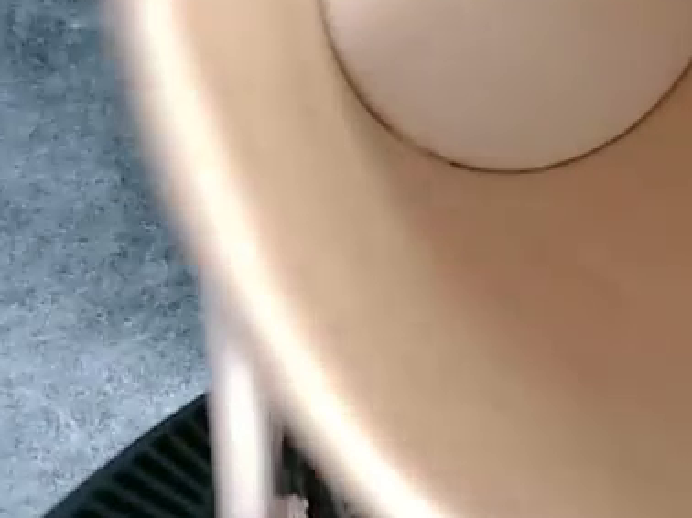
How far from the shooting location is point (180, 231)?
214mm

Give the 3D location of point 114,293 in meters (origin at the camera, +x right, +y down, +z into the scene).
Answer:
(-0.062, 0.009, 0.218)

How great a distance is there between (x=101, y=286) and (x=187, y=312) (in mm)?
24

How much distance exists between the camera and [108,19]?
0.665 feet

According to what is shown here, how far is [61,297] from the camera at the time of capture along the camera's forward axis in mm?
218

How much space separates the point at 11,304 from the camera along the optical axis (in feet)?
0.715

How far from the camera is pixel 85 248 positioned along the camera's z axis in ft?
0.705

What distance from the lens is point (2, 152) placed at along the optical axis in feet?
0.686

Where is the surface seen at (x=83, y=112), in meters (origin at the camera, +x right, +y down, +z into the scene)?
(-0.066, -0.037, 0.207)

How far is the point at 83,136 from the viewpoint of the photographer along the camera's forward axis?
0.684 feet

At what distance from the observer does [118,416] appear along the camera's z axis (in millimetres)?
225

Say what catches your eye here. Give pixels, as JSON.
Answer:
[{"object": "paper cup", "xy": [553, 302]}]
